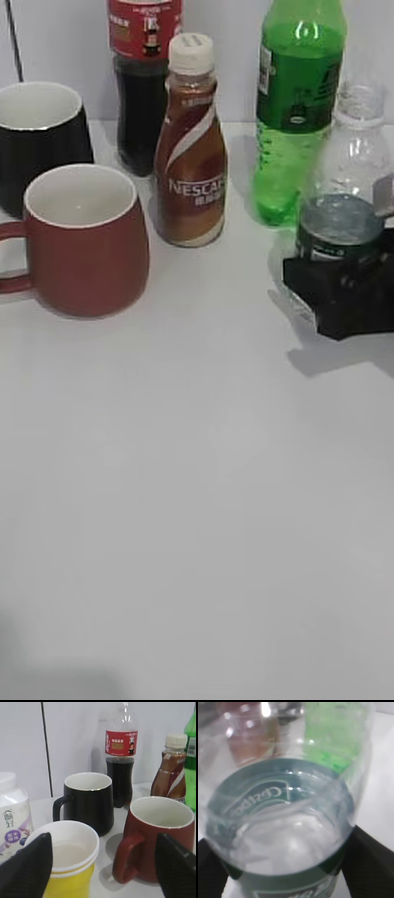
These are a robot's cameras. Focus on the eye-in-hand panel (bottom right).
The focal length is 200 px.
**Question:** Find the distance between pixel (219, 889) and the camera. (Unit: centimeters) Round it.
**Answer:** 10 cm.

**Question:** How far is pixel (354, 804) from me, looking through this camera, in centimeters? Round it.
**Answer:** 18 cm.

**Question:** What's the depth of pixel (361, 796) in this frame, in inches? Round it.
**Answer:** 7 in.

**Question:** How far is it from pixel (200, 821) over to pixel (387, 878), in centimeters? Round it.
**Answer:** 15 cm.

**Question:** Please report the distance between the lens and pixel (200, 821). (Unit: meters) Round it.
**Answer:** 0.17 m.

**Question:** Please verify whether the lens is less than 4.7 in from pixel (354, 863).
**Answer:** Yes.

